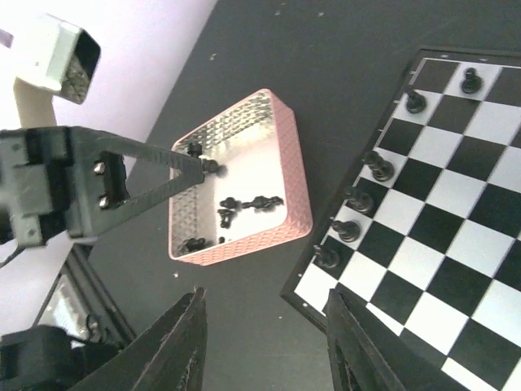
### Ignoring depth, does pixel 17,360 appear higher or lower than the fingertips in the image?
lower

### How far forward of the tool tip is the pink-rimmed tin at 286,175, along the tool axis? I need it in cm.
around 23 centimeters

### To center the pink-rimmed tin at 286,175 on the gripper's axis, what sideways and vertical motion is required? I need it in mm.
23 millimeters right / 50 millimeters down

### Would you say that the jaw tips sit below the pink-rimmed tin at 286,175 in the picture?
yes

